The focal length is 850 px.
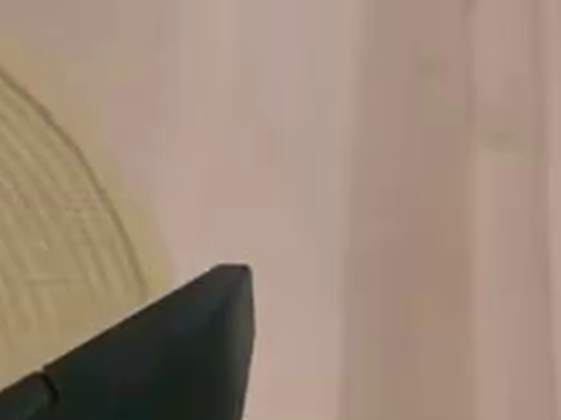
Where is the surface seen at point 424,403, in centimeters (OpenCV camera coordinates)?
(4.9, 6.6, 28.6)

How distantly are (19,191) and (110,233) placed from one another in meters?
0.03

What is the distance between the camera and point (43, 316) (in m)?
0.27

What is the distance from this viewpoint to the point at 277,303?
0.937ft

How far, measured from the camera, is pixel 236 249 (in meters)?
0.29

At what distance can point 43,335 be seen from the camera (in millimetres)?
264

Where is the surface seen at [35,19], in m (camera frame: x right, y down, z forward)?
(-0.084, -0.066, 0.303)

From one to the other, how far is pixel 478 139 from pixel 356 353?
102 mm

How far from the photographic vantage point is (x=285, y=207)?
11.80 inches

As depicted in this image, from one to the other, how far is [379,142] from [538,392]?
109 mm

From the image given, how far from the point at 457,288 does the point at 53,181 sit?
0.14 meters

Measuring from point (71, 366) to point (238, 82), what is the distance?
0.790 ft

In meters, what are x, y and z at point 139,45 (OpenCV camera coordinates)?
(-0.049, -0.059, 0.309)

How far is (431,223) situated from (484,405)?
6.8 cm

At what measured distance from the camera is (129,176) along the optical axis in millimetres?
290

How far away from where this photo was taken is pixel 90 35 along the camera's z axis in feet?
1.00

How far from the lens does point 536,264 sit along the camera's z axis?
315 millimetres

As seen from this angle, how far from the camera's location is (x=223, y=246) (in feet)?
0.95
